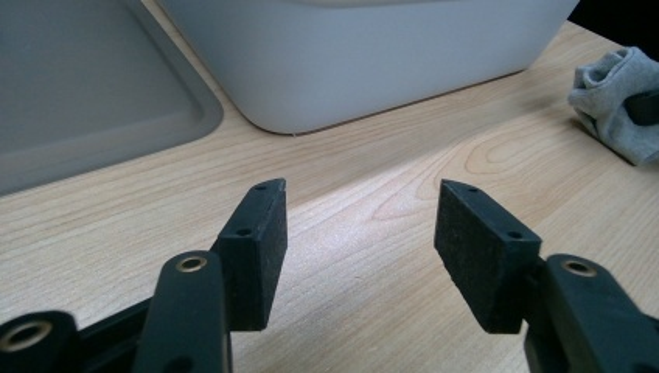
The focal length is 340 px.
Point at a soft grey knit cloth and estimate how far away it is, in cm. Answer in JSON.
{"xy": [620, 76], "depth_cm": 22.5}
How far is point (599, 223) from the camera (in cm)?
19.2
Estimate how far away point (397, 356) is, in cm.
12.2
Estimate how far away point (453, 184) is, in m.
0.096
